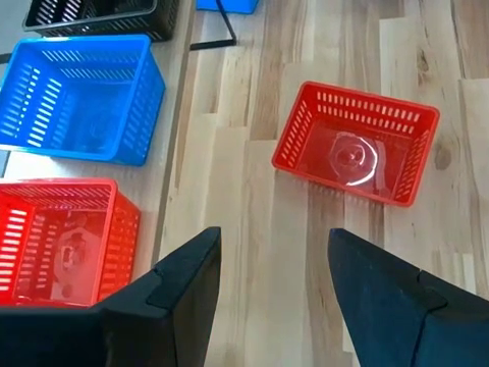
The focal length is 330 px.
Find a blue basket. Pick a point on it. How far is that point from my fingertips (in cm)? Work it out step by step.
Where the fingertips would meet: at (281, 244), depth ≈ 11.0 cm
Blue basket: at (75, 110), depth ≈ 35.7 cm
Forward = object depth - fingertip depth = 35.7 - 11.0 = 24.7 cm
Right of the fingertips ≈ -20.1 cm
Down from the fingertips ≈ -10.2 cm
Distance = √(forward² + right² + down²) = √(24.7² + (-20.1)² + (-10.2)²) = 33.4 cm
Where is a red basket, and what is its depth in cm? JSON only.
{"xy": [358, 134], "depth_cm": 42.2}
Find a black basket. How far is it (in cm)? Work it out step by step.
Position in the image: (48, 18)
Edges: (24, 20), (175, 20)
Apparent span = 175 - 24 = 151 px
Real span ≈ 15.9 cm
Depth = focal length · real span / apparent span = 330 · 15.9 / 151 = 34.7 cm
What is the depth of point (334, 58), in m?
0.46
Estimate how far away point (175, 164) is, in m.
0.48
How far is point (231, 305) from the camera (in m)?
0.40
